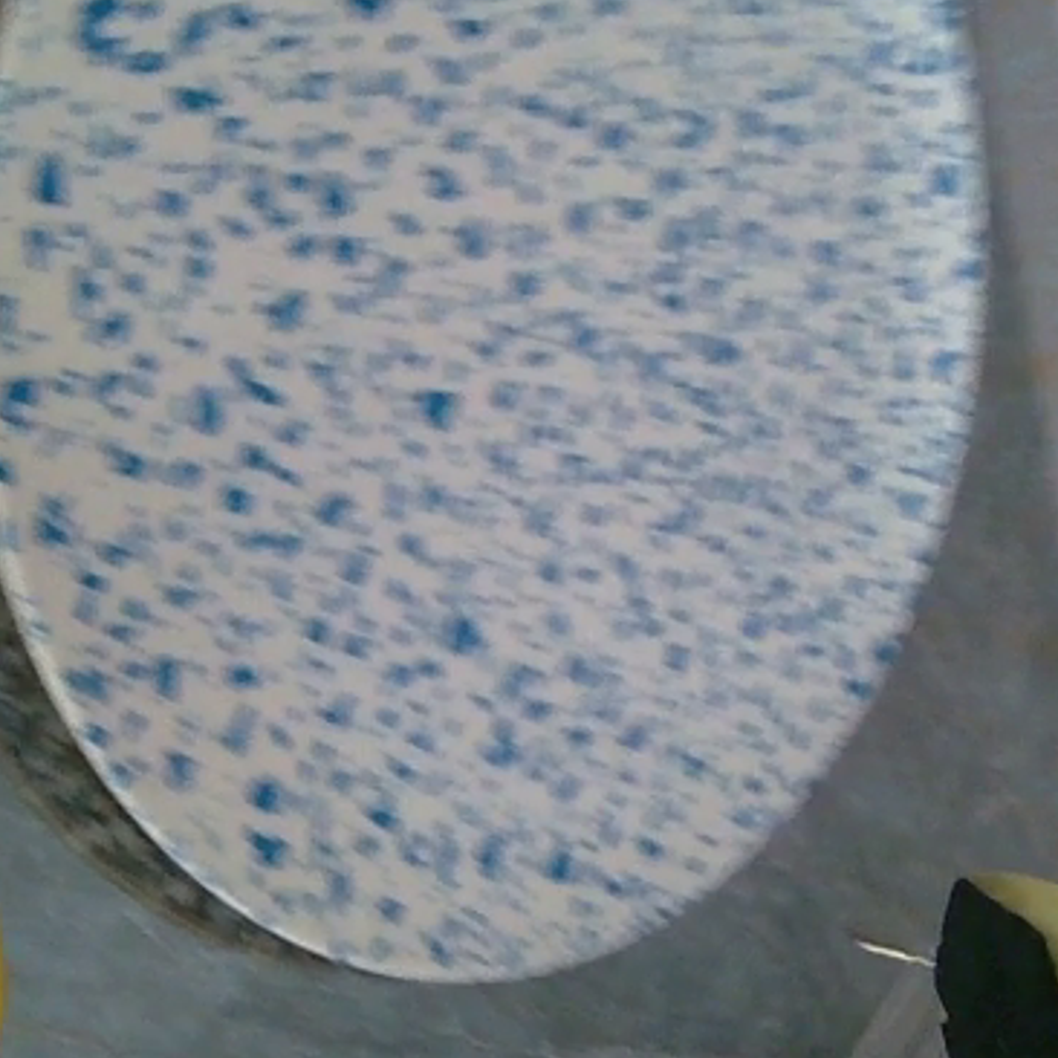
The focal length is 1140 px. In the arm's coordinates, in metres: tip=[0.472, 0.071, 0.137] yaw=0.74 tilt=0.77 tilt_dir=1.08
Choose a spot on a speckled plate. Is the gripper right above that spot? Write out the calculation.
Speckled plate: pixel (469, 241)
Spot straight below the gripper: (54, 680)
Offset right in the picture ~ 0.078 m
Offset up in the picture ~ 0.057 m
Picture right, in the arm's axes = (cos(yaw), sin(yaw)) = (cos(0.74), sin(0.74)) = (0.738, 0.674)
Picture up, in the arm's axes = (-sin(yaw), cos(yaw)) = (-0.674, 0.738)
Move = offset right * picture right + offset up * picture up = 0.078 * (0.738, 0.674) + 0.057 * (-0.674, 0.738) = (0.019, 0.095) m
Target = tip + move = (0.472, 0.071) + (0.019, 0.095) = (0.491, 0.166) m
Length of the move = sqrt(0.019**2 + 0.095**2) = 0.097 m
Lined up (within 0.02 m)? 0.097 >= 0.02, so no
